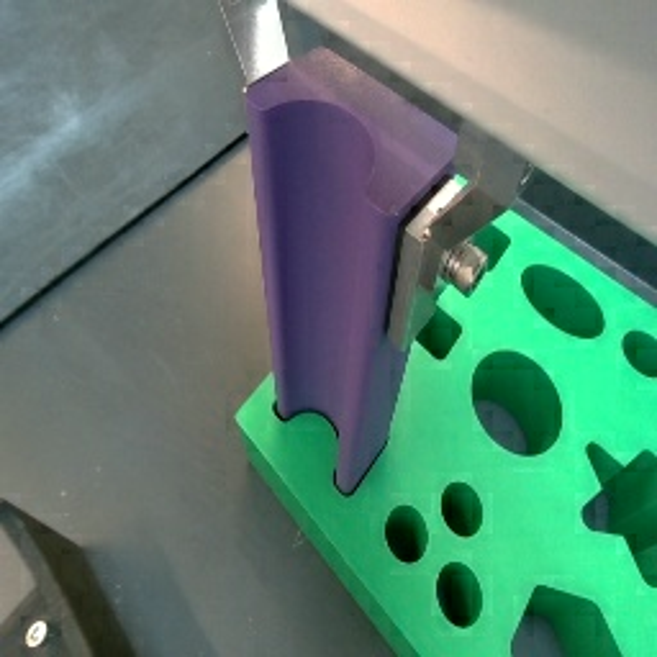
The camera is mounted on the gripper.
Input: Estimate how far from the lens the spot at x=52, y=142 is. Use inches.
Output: approx. 13.5 inches
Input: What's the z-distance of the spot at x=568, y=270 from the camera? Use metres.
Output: approx. 0.279 metres
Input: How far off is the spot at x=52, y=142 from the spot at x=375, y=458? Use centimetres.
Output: approx. 33.7 centimetres
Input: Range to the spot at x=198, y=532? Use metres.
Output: approx. 0.256 metres
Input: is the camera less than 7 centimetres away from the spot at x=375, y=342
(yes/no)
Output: no
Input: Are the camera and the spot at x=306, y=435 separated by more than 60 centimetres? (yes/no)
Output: no
